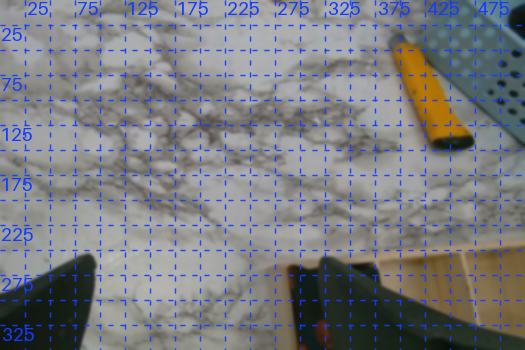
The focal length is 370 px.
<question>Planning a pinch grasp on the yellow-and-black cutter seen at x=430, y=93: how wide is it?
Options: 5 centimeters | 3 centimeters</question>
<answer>3 centimeters</answer>
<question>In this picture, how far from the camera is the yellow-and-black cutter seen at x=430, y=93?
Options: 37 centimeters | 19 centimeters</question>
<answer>37 centimeters</answer>
